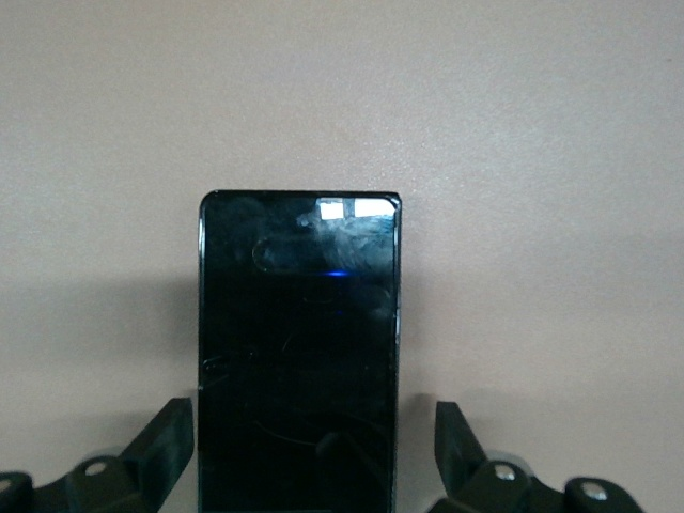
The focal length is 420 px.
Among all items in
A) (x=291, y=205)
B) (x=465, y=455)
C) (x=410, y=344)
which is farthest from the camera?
(x=410, y=344)

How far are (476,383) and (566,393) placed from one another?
0.04 m

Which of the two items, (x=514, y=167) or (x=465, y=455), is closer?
(x=465, y=455)

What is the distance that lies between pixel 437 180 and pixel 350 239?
0.04m

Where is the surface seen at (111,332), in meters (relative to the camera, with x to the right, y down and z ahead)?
(-0.089, 0.029, 0.157)

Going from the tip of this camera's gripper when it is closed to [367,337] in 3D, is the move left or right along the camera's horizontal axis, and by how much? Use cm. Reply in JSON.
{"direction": "right", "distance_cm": 1.8}

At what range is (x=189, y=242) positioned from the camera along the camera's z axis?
15.6 centimetres

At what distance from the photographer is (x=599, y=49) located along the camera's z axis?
6.00 inches

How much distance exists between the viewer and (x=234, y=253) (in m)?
0.14

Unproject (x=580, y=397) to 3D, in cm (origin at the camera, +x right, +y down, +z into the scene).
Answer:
(9.1, 5.4, 15.8)

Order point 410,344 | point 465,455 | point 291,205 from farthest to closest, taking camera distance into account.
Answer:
1. point 410,344
2. point 291,205
3. point 465,455

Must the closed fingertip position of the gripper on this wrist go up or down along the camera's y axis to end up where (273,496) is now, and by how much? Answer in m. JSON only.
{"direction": "down", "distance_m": 0.021}

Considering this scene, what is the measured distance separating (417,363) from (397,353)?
2.3cm

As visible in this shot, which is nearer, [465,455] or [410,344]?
[465,455]

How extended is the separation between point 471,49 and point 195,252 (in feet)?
0.42

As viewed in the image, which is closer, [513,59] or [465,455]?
[465,455]

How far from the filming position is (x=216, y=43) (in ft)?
0.50

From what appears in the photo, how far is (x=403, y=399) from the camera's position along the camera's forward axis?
15.8 centimetres

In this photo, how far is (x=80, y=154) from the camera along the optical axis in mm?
155

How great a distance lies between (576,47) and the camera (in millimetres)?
152

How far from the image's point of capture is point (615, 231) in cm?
15.5

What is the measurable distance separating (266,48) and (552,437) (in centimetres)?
18.4

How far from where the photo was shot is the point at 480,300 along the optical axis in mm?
156

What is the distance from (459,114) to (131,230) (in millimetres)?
130

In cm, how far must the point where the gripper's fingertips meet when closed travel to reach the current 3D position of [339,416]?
2.8

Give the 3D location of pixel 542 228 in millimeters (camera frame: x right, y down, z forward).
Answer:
(75, -11, 155)

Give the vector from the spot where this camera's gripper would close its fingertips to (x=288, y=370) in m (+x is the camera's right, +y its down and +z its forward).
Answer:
(-0.008, -0.022, -0.026)
